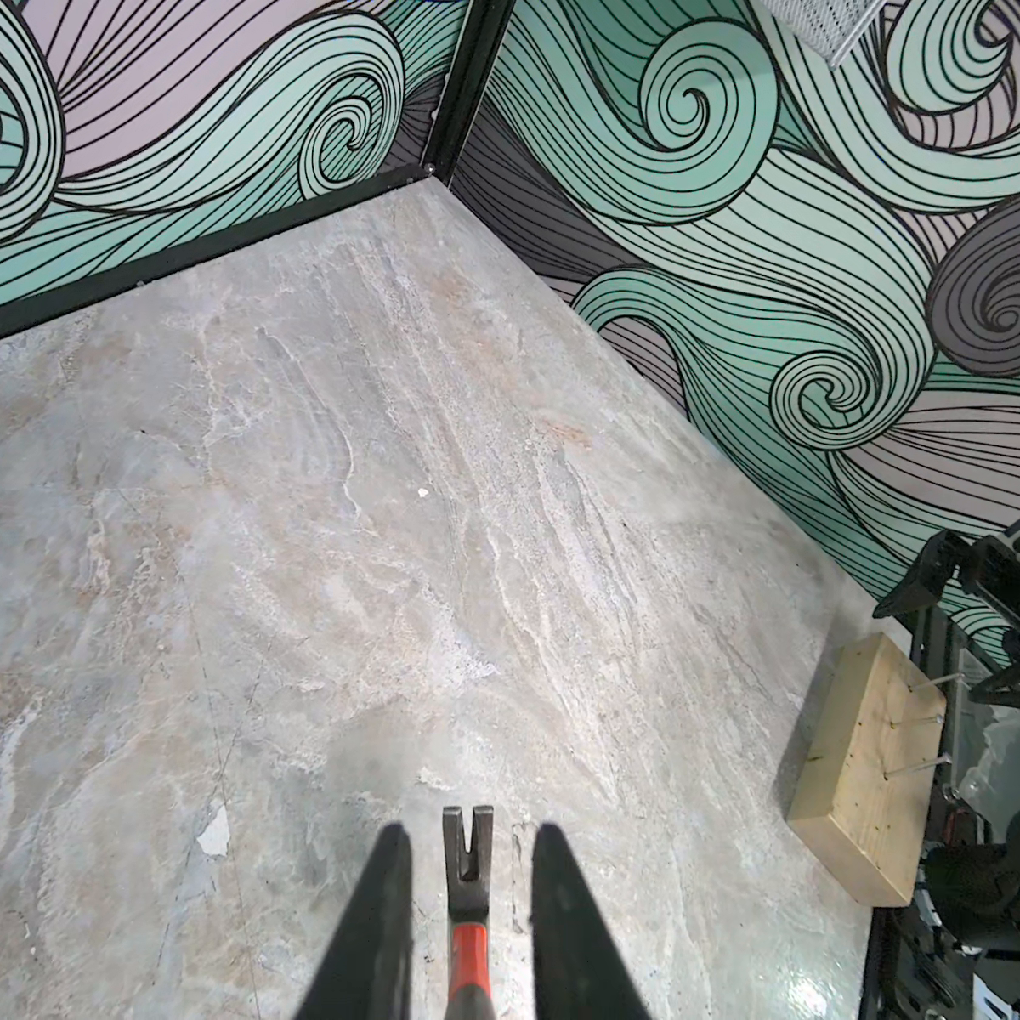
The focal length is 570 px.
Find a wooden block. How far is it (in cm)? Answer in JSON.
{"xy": [853, 813], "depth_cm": 42.3}
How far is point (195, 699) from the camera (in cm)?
31.9
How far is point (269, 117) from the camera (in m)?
0.485
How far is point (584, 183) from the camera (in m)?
0.617
